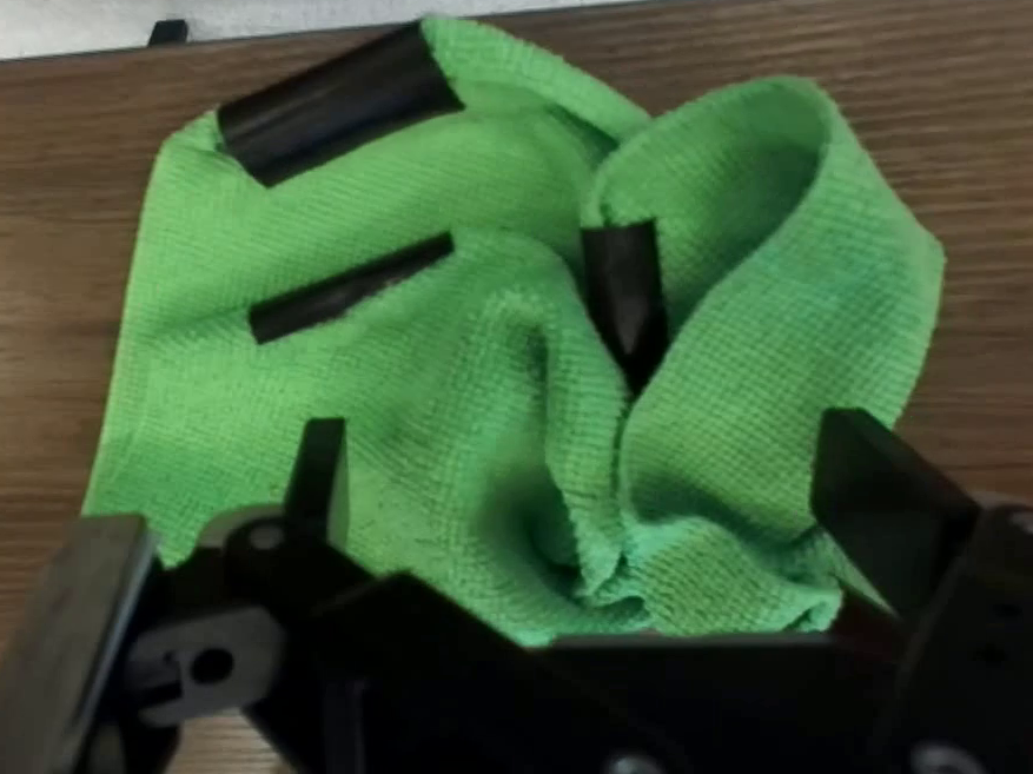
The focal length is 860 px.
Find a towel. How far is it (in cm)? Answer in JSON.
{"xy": [394, 207], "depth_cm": 21.3}
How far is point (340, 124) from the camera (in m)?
0.20
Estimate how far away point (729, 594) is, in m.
0.19
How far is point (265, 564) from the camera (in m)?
0.11
